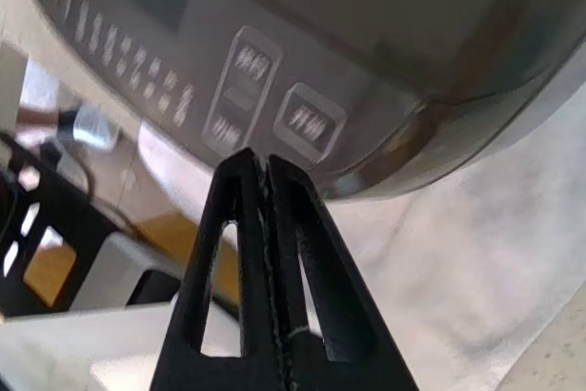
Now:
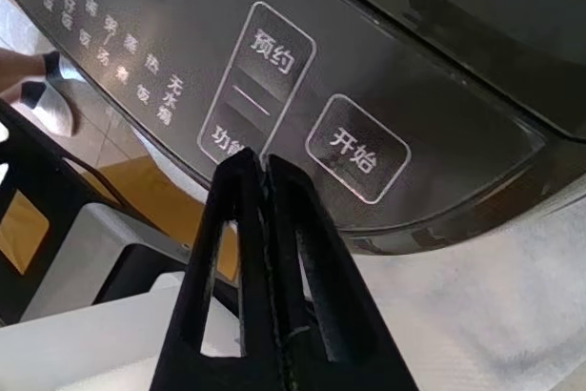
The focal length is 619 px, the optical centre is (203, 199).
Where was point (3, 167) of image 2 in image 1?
[35, 207]
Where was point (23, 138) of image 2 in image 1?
[52, 181]
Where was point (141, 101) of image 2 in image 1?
[162, 110]
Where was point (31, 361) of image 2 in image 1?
[72, 342]
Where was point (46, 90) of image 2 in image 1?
[59, 152]
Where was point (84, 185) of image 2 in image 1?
[107, 218]
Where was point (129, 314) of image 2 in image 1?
[150, 317]
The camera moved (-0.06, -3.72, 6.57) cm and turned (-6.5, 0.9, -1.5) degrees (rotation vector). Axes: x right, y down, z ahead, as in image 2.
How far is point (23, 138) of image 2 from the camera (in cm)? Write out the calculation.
Match in image 1: (52, 181)
Lens distortion: small
Corrected for the turn = (52, 181) rotated by (6.5, -0.9, 1.5) degrees = (42, 106)
Parallax in y = 106 - 138 = -32 px
Pixels from centre = 106 - 199 = -93 px
Depth = (focal length * move down - pixels from centre * move ahead) / parallax = (619 * (-3.72) - (-93) * 6.57) / (-32) = (-2302.68 - (-611.01)) / (-32) = -1691.67 / (-32) = 52.9 cm
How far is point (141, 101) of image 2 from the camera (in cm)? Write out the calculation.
Match in image 1: (162, 110)
Lens distortion: small
Corrected for the turn = (162, 110) rotated by (6.5, -0.9, 1.5) degrees = (154, 35)
Parallax in y = 35 - 101 = -66 px
Pixels from centre = 35 - 199 = -164 px
Depth = (focal length * move down - pixels from centre * move ahead) / parallax = (619 * (-3.72) - (-164) * 6.57) / (-66) = (-2302.68 - (-1077.48)) / (-66) = -1225.2 / (-66) = 18.6 cm
